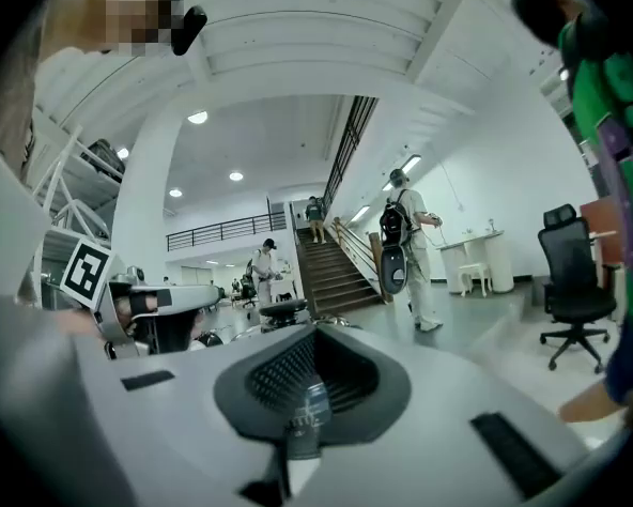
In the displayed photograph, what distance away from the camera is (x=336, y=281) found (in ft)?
11.115

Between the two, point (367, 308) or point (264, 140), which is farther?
point (264, 140)

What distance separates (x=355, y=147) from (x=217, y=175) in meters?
5.842

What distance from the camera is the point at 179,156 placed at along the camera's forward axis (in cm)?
405.8

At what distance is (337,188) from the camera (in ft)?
14.346

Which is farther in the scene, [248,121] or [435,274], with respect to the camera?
[248,121]

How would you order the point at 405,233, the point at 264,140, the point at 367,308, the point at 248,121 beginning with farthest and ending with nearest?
the point at 264,140 > the point at 248,121 > the point at 367,308 > the point at 405,233

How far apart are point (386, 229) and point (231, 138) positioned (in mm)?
5759

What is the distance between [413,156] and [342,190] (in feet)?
6.486

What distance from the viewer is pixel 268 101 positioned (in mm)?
3415

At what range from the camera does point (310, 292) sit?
8.323 feet

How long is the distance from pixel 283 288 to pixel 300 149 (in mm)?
5688

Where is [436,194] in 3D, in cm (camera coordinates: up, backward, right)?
(106.0, -241.7, 219.8)

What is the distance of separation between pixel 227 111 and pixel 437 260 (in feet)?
21.399

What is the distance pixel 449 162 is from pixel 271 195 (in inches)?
272.52

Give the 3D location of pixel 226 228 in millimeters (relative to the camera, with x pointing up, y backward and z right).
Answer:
(1041, -6257, -3842)

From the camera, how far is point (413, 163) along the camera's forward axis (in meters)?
2.209

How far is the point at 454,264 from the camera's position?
2026 millimetres

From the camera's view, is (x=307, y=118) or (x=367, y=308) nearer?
(x=367, y=308)

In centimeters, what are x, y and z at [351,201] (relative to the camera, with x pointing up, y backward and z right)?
(142.1, -422.3, 95.7)

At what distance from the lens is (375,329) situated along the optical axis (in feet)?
5.702

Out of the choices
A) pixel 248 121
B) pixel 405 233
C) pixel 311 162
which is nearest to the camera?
pixel 405 233

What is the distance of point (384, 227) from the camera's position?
149.5 centimetres
